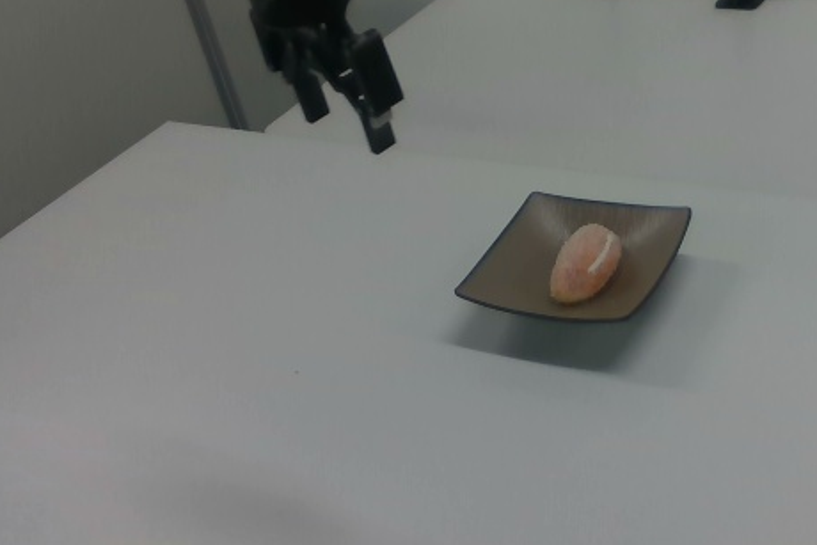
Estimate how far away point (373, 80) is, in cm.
78.8
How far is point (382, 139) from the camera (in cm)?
83.2
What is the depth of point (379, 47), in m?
0.79
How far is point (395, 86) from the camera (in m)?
0.80
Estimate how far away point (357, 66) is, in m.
0.78
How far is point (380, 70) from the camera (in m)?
0.79
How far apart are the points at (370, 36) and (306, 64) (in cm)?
8.5
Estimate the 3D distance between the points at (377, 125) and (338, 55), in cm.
6.0
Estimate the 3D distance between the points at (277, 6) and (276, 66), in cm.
11.8
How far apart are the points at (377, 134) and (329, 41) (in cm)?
8.1
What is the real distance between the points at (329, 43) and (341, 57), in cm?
1.5
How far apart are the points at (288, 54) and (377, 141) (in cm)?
9.7
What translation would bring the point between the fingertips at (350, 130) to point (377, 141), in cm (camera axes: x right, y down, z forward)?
2.7, 1.2, -4.2
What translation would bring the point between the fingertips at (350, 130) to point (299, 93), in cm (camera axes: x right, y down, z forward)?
-4.3, -3.1, 0.6
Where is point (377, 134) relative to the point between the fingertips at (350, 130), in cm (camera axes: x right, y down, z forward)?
2.8, 0.7, -4.8
